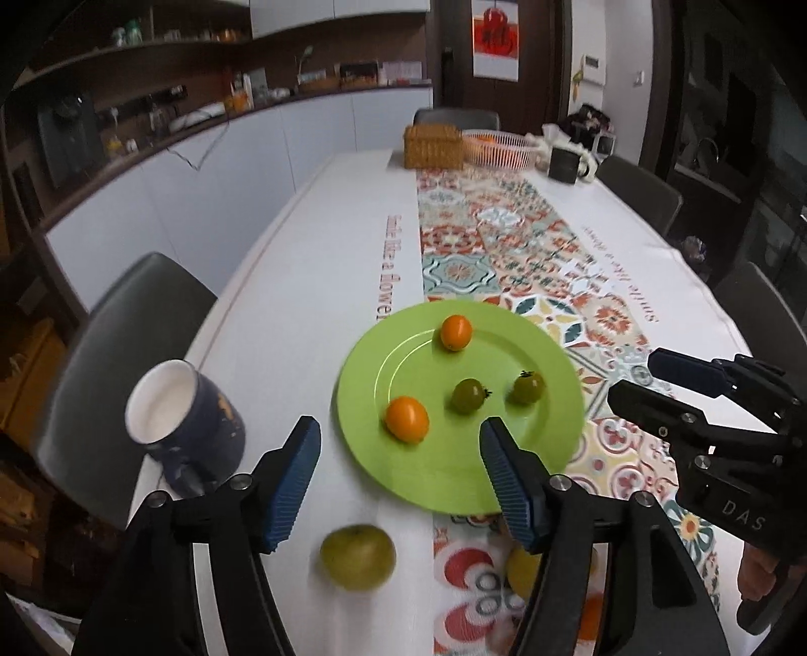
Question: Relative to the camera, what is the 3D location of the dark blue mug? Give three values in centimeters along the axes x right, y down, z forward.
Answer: (-14.8, 5.6, 17.3)

